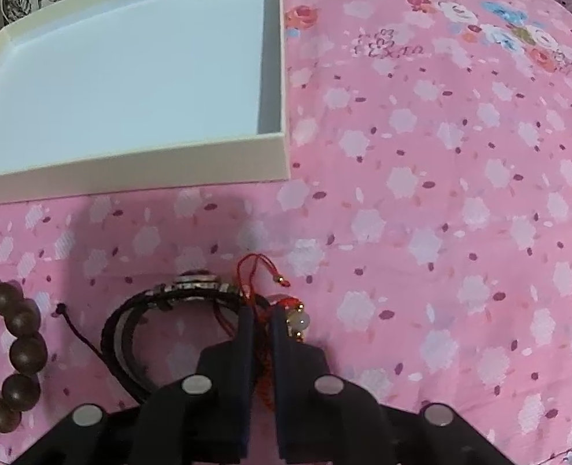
whether the surface at x=50, y=163 is farther from the viewer than the surface at x=420, y=95
No.
Is the surface at x=523, y=126 in excess of 7.4 cm from the lens?
Yes.
Tell me how far into the scene the surface at x=387, y=300 sits, measured from the camera. I need it in centimeters. Just the number.
14.1
What depth would a depth sensor at the camera report for the surface at x=243, y=236 in centimeters? Just the number.
16.2
